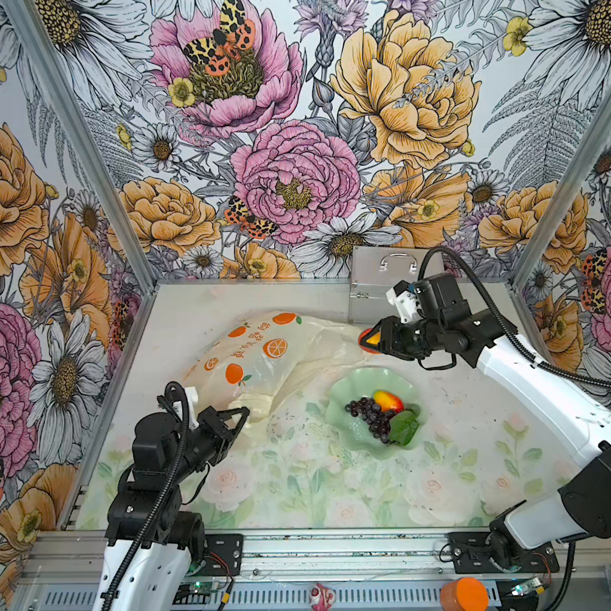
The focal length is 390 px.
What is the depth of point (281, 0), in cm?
74.9
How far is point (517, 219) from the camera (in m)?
1.123
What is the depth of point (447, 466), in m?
0.871
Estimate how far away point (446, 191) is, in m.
1.047
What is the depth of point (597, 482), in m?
0.430
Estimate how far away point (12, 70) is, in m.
0.721
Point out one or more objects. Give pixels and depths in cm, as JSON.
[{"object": "green leaf grape bunch", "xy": [396, 427], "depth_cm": 84.8}]
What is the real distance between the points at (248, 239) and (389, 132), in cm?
49.7
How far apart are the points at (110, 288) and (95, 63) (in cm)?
52.8
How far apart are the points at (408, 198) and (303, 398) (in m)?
0.611
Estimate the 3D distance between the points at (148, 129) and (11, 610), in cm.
101.6
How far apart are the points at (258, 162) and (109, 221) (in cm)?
44.8
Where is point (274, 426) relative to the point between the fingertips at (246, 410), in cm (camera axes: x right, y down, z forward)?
3.5, 8.4, 17.9
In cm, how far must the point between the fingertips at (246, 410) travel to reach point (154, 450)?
23.0
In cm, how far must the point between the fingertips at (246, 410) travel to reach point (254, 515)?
23.6
